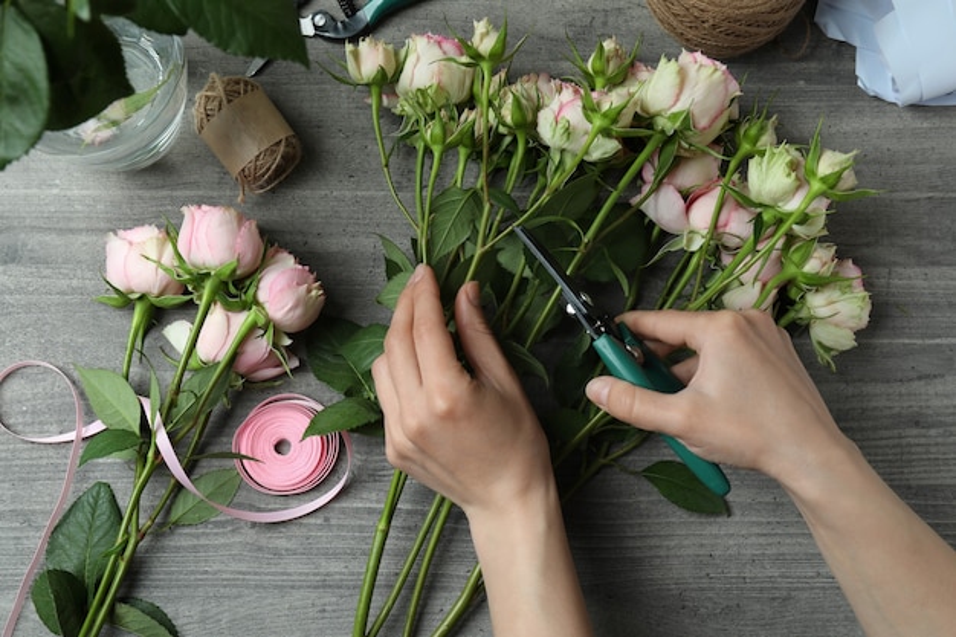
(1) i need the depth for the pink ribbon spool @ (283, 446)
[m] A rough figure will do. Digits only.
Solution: 0.89
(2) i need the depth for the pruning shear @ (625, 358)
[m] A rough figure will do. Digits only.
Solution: 0.78
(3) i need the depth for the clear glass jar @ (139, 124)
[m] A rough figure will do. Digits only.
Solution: 0.86
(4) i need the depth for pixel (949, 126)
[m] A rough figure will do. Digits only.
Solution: 0.95
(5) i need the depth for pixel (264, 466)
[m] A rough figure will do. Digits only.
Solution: 0.88
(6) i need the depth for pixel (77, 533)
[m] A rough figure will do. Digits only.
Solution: 0.85
